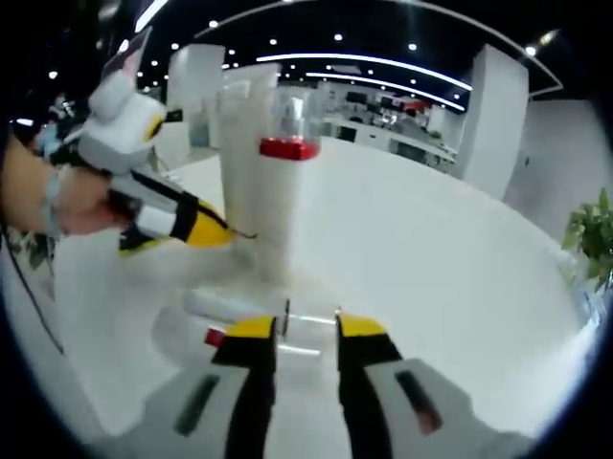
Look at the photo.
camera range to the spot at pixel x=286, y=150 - 5 in
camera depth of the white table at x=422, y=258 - 10 in
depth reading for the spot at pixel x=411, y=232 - 12 in
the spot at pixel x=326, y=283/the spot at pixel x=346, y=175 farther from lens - the spot at pixel x=346, y=175
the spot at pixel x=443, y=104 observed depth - 137 in
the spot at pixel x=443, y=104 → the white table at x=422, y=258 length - 223 in
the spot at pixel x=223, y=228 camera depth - 7 in
